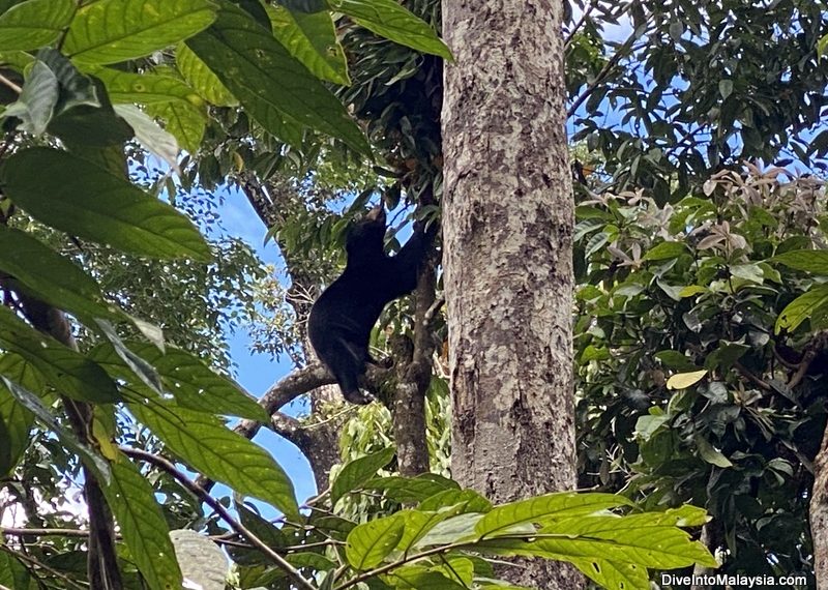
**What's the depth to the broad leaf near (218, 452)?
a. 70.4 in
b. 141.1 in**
a. 70.4 in

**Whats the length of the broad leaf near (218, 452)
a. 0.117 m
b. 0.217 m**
b. 0.217 m

